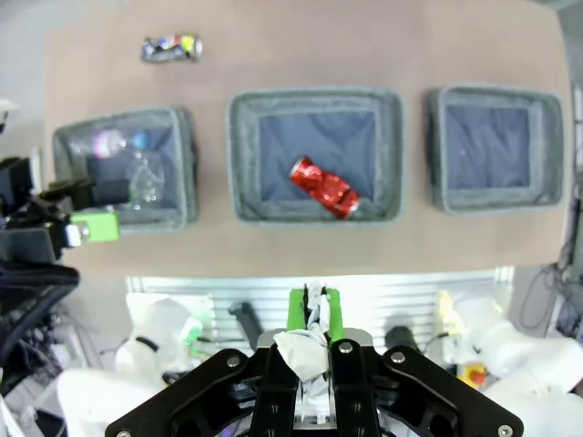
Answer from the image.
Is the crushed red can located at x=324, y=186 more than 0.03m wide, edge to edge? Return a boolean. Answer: True
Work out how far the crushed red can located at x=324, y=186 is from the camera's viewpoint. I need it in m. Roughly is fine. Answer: 0.55m.
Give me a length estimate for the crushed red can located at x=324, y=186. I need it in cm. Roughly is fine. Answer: 13cm.
